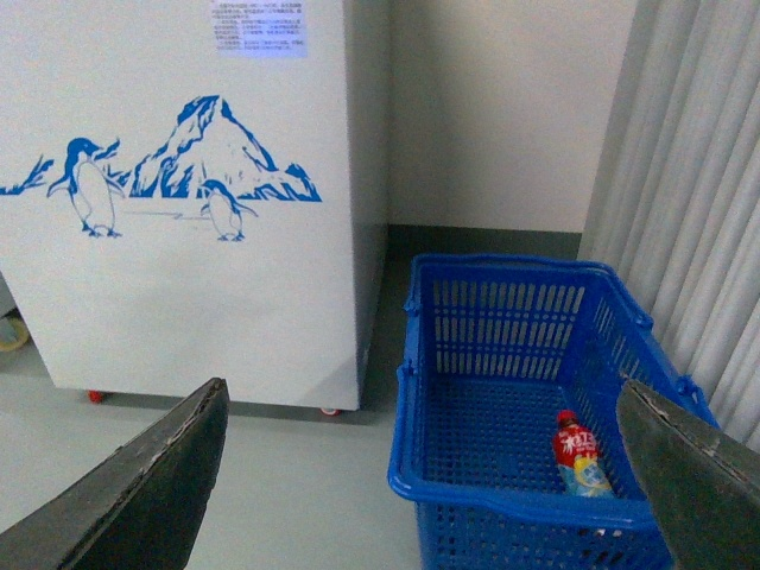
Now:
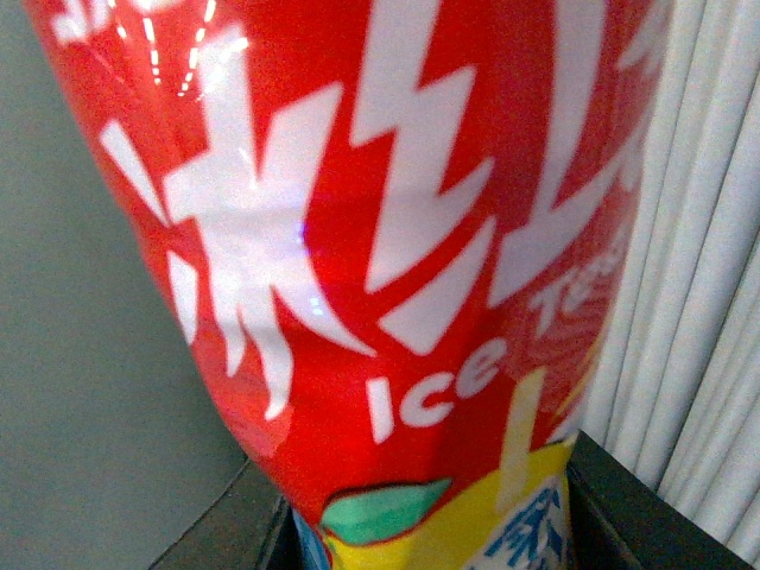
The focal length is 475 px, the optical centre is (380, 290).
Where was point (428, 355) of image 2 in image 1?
out of view
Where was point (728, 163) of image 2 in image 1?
out of view
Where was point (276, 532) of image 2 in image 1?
on the gripper
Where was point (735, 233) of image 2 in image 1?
out of view
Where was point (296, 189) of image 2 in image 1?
out of view
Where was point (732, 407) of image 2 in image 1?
out of view
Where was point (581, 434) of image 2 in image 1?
on the gripper
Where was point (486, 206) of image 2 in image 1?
out of view
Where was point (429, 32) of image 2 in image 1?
out of view
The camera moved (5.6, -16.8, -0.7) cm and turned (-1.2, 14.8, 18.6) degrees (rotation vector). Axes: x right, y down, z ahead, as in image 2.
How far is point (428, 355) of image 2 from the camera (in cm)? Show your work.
In image 1: out of view, so can't triangulate
Depth: about 5.2 cm
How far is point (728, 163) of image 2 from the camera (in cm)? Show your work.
In image 1: out of view, so can't triangulate
Depth: about 29.3 cm
